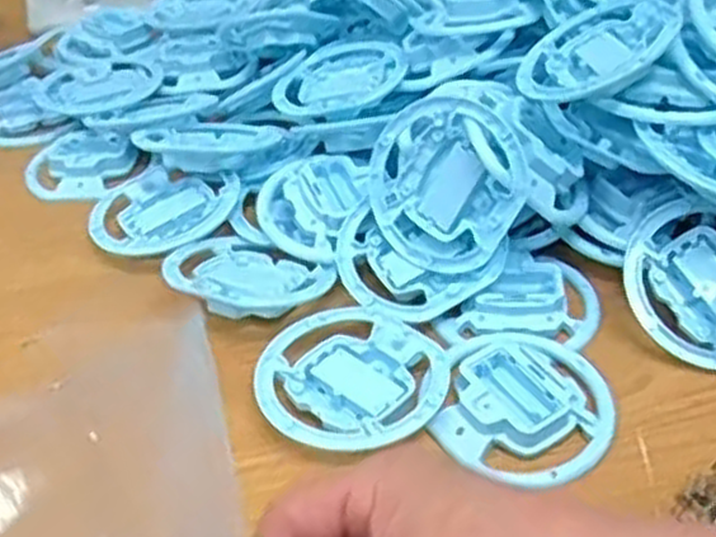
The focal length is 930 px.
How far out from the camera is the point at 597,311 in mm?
578

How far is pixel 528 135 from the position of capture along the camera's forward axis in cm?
55.1

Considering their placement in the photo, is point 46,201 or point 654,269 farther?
point 46,201

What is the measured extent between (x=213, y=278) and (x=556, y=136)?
23.3 centimetres

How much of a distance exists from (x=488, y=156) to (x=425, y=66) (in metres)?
0.16

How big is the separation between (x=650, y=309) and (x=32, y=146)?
1.703ft

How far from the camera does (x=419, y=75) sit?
0.68 meters

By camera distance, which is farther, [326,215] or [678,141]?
[326,215]

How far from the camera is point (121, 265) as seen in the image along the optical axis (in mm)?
633

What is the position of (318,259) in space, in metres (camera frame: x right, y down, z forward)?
(-0.026, -0.006, 0.609)

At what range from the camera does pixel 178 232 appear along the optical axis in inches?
25.41

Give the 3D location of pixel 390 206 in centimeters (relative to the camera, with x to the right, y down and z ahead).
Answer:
(2.1, -4.0, 59.5)

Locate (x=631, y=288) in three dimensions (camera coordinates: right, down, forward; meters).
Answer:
(0.166, 0.012, 0.556)

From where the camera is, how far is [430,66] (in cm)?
67.4

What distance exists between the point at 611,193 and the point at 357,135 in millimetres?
183

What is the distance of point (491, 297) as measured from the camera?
57.4 cm

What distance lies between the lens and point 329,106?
2.289 feet

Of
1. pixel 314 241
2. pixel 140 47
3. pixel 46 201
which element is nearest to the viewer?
pixel 314 241

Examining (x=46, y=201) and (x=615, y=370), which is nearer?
(x=615, y=370)

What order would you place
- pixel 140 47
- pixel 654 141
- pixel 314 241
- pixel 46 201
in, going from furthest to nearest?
1. pixel 140 47
2. pixel 46 201
3. pixel 314 241
4. pixel 654 141

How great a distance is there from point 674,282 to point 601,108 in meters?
0.12

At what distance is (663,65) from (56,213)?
441mm

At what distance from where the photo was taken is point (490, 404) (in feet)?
1.64
